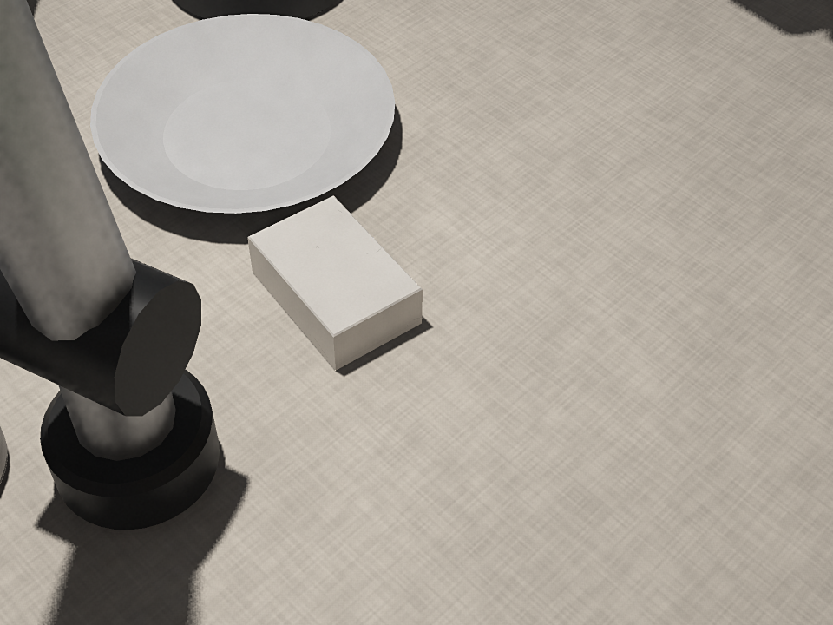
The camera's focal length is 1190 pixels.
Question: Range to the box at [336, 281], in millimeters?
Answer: around 571 mm

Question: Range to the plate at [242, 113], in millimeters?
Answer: around 684 mm

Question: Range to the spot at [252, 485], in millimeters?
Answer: around 529 mm

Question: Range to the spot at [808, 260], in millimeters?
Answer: around 621 mm

